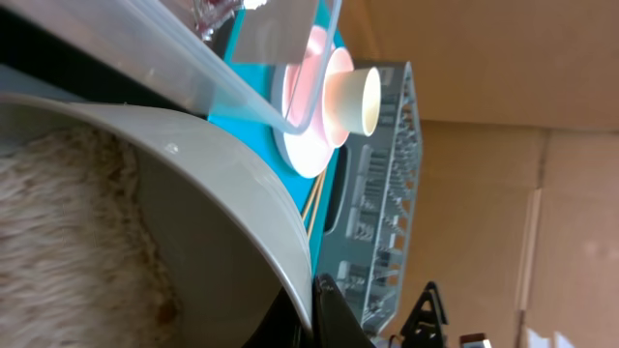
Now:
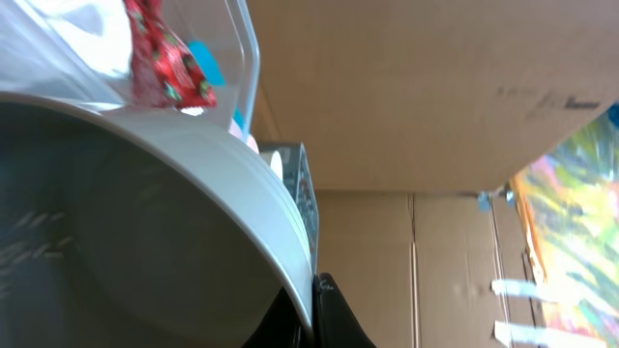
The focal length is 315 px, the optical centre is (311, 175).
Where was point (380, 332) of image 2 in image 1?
[480, 278]
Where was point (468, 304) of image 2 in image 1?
[605, 269]
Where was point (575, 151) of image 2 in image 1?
out of view
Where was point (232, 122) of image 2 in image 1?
[313, 23]
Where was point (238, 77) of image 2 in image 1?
out of view
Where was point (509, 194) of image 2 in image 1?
out of view
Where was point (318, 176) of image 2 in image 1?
[426, 104]
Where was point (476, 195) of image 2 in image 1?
out of view
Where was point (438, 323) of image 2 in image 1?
[557, 282]
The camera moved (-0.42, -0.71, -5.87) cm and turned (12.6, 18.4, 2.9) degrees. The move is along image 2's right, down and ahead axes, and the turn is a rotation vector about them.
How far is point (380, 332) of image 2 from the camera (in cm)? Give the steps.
In image 1: (480, 278)
Lens distortion: small
Corrected for the turn = (480, 278) rotated by (-12.6, -18.4, -2.9) degrees = (381, 338)
Shift in y = 338 − 332 = 6 px, too small to triangulate
Depth ≈ 112.4 cm
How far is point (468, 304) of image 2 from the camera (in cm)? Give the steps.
In image 1: (605, 269)
Lens distortion: small
Corrected for the turn = (605, 269) rotated by (-12.6, -18.4, -2.9) degrees = (474, 311)
Shift in y = 311 − 304 = 7 px, too small to triangulate
Depth ≈ 111.5 cm
